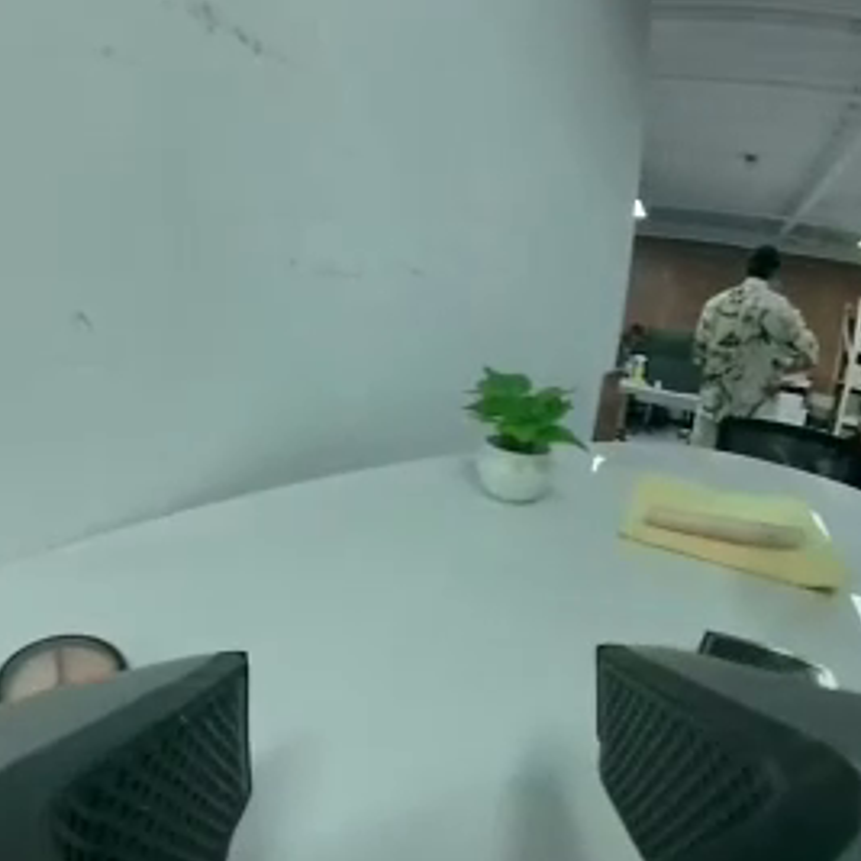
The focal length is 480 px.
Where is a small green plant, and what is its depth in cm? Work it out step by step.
Pixel: (527, 417)
Opposite edges: (471, 397), (569, 430)
Size in the image = √((569 − 471)² + (430 − 397)²) = 103 px
Actual size ≈ 7.8 cm
Distance = focal length × actual size / size in the image = 480 × 7.8 / 103 = 36.3 cm
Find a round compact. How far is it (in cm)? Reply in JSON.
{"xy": [69, 659], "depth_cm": 14.1}
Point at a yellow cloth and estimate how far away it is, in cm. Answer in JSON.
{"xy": [814, 565], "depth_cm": 28.6}
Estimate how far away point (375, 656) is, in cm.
20.0
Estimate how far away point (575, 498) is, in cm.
40.7
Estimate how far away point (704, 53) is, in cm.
215.0
